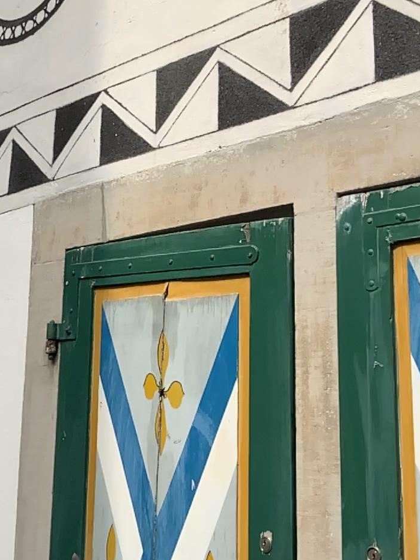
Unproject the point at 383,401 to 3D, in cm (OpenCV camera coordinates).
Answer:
(29, 20, 168)

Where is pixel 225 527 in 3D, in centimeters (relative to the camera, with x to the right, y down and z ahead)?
(3, 48, 192)

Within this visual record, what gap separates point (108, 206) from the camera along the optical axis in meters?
2.31

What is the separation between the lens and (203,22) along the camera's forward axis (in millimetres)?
2123

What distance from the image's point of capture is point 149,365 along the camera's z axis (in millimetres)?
2142

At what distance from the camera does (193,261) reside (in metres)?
2.06

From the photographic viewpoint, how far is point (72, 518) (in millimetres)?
2333

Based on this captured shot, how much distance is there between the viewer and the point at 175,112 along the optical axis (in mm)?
2166

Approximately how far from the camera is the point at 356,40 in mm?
1807

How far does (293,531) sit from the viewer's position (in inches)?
70.4

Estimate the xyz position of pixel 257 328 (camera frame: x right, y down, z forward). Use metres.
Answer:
(0.09, 0.10, 1.92)

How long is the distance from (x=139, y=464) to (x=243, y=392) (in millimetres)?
360

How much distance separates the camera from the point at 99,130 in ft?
7.75
